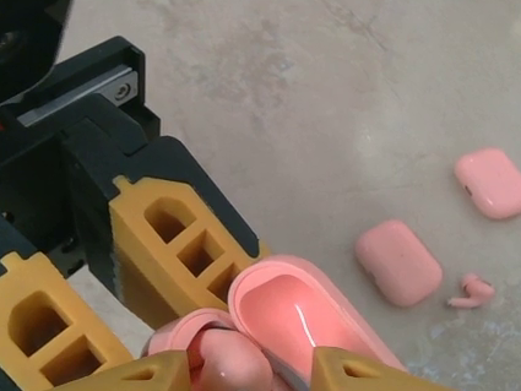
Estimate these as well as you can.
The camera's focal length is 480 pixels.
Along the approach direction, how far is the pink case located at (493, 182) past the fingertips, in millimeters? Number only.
270

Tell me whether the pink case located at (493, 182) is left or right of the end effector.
right

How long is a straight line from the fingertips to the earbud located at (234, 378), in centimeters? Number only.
0.4

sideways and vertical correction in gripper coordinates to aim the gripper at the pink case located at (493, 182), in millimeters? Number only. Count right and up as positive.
(186, -84)

